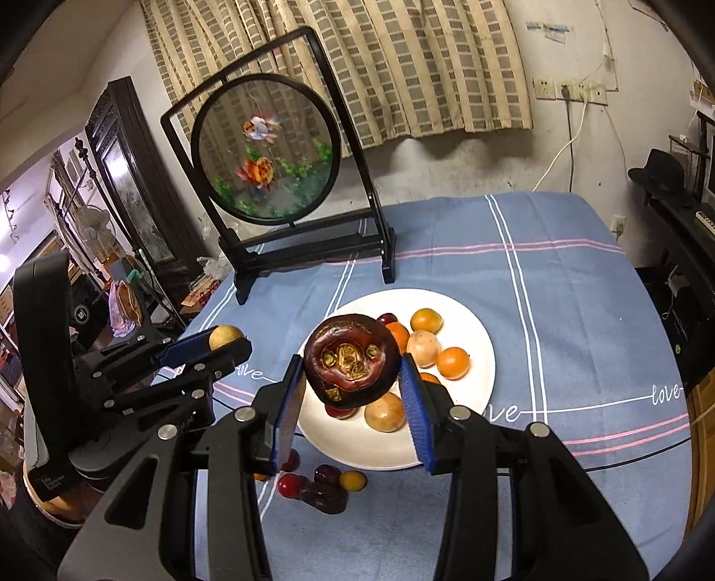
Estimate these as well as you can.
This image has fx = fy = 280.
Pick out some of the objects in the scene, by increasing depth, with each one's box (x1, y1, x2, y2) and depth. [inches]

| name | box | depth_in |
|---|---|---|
| dark purple grape | [298, 481, 348, 514] | 8.7 |
| red cherry tomato | [277, 473, 308, 499] | 9.6 |
| dark purple grape | [314, 464, 341, 486] | 9.7 |
| brown onion | [364, 392, 405, 433] | 10.5 |
| white plate | [298, 289, 495, 470] | 11.0 |
| red cherry tomato | [281, 449, 300, 472] | 11.0 |
| orange fruit | [437, 347, 470, 380] | 11.2 |
| brown onion | [407, 330, 441, 368] | 12.3 |
| orange fruit | [386, 322, 410, 354] | 13.3 |
| orange fruit | [410, 308, 443, 333] | 13.5 |
| round black framed screen | [191, 74, 341, 224] | 16.4 |

